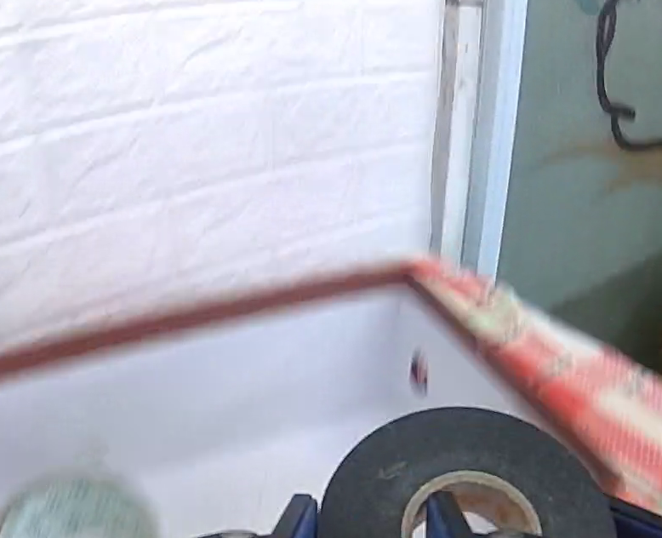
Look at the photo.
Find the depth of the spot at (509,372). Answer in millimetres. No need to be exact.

Around 294 millimeters.

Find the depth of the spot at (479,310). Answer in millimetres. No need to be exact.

Around 533 millimeters.

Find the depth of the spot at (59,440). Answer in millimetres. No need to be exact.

Around 317 millimeters.

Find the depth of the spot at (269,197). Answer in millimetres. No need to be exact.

Around 582 millimeters.

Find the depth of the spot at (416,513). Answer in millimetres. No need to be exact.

Around 142 millimeters.

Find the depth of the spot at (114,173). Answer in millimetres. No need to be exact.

Around 480 millimeters.

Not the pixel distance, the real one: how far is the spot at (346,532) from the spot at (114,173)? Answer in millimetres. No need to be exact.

Around 408 millimeters.

